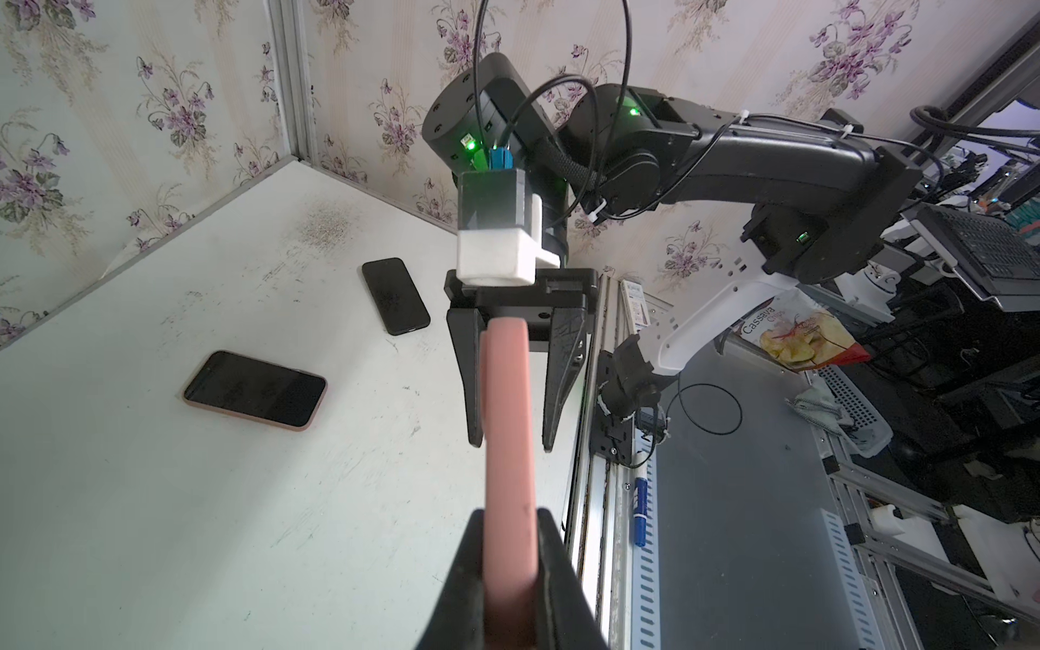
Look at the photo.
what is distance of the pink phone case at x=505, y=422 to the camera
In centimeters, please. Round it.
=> 8 centimeters
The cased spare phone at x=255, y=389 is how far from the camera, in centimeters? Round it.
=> 47 centimeters
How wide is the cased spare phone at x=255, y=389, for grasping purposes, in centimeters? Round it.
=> 7 centimeters
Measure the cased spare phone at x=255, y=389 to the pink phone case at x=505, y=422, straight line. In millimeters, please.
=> 517 millimeters
